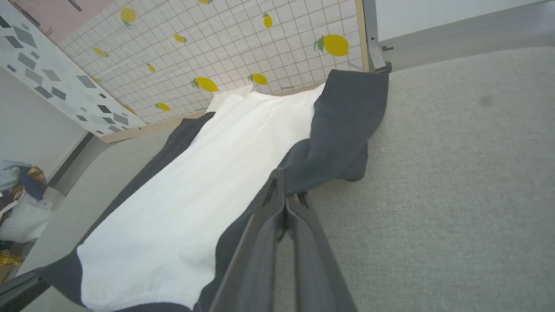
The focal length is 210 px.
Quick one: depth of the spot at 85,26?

83.9 cm

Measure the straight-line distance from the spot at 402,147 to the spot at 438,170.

4.3 cm

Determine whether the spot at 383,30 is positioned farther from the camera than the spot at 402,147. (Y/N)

Y

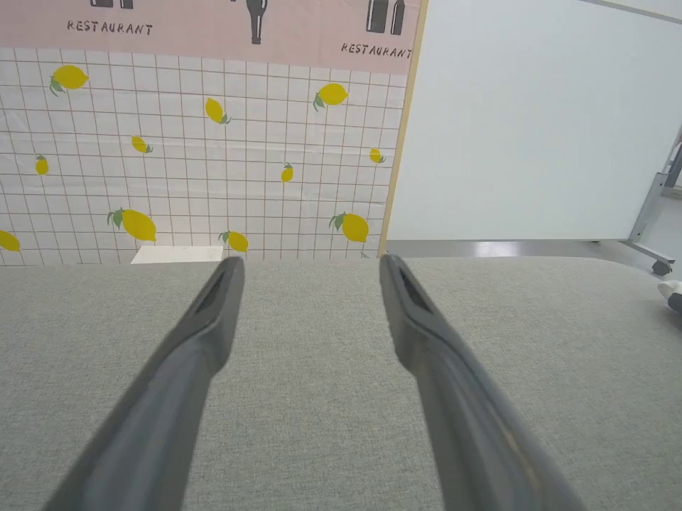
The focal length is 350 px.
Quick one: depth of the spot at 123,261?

91.3 cm

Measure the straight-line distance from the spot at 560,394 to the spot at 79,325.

43.4 cm

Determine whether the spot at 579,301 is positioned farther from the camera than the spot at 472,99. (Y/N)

N

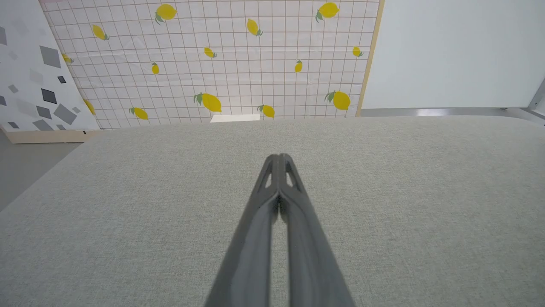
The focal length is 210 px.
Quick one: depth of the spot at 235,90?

92.5 cm

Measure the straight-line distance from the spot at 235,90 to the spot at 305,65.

32.0 cm

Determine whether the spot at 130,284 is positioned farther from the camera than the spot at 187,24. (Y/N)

N

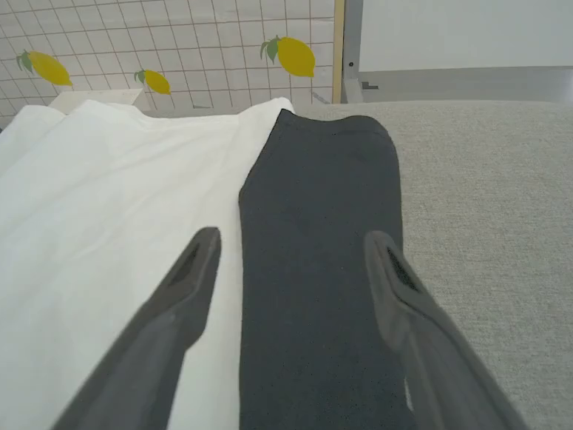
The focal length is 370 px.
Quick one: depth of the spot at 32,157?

27.7 cm

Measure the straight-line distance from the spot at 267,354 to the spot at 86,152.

23.0 cm

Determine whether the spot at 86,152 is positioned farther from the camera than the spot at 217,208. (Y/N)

Y

